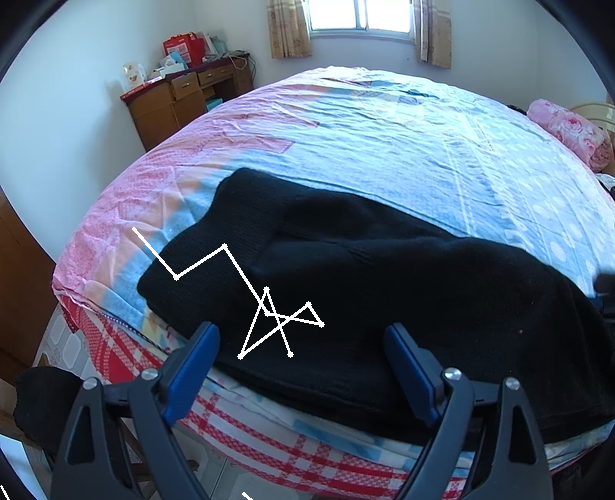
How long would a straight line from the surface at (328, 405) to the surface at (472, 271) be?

About 10.9 cm, straight-line.

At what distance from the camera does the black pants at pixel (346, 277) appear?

Around 11.6 cm.

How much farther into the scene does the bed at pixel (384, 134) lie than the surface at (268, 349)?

About 19.7 cm further away.

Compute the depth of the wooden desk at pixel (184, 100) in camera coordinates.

That's 123.2 cm.

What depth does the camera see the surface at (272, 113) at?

The surface at (272, 113) sits about 36.6 cm away.

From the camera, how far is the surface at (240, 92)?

Estimated at 175.4 cm.

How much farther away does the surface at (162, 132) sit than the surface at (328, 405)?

About 127.0 cm further away.

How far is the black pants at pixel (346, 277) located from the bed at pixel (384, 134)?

That's roughly 29.6 cm.

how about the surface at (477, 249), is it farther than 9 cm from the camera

yes

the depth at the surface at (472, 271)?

It's 11.2 cm away.

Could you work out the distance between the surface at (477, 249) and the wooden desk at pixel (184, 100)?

Just about 184.9 cm.

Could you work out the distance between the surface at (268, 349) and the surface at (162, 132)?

Close to 191.6 cm.

